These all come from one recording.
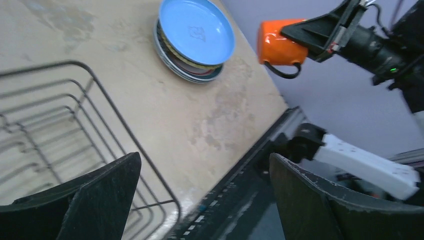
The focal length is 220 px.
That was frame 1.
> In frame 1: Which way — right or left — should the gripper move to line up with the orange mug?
Right.
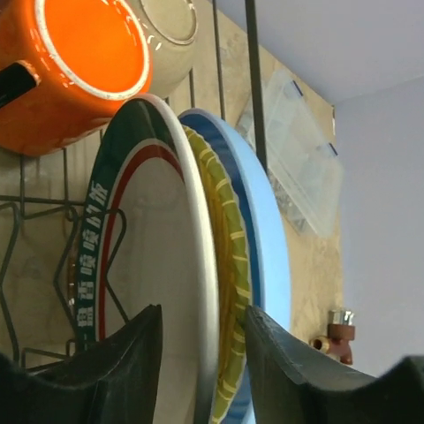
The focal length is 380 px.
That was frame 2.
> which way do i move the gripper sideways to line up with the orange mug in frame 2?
Left.
